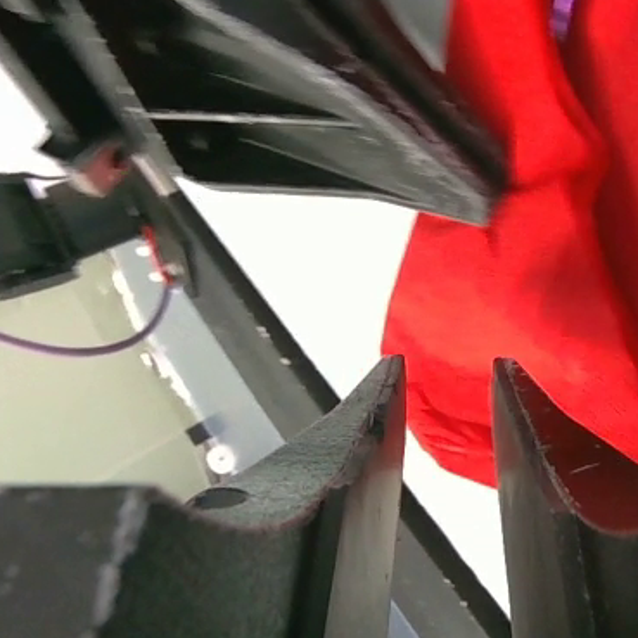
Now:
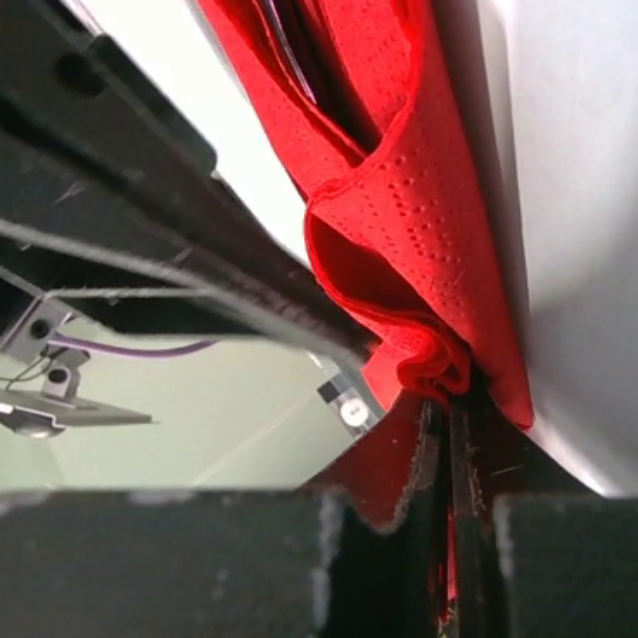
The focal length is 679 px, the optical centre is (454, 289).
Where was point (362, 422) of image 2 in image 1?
[229, 469]
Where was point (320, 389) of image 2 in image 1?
[189, 431]
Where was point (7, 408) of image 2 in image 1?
out of view
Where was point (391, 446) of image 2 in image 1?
on the gripper
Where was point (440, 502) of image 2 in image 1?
on the gripper
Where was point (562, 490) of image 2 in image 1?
on the gripper
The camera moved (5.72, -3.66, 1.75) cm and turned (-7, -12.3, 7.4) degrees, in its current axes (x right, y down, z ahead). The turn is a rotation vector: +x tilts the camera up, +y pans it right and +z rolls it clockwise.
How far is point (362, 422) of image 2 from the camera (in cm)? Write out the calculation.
Match in image 1: (229, 469)
Lens distortion: small
With the camera's turn undone = (229, 469) rotated by (7, 12.3, -7.4) degrees = (403, 393)
Disparity in x = 403 - 362 = 41 px
Pixels from centre = 403 - 454 = -51 px
Depth = (focal length · move right - pixels from centre · move ahead) / disparity = (679 · 5.72 - (-51) · 1.75) / 41 = (3883.88 - (-89.25)) / 41 = 3973.13 / 41 = 96.9 cm
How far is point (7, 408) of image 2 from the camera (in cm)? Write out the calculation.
Match in image 1: out of view, so can't triangulate
Estimated depth ≈ 86.0 cm
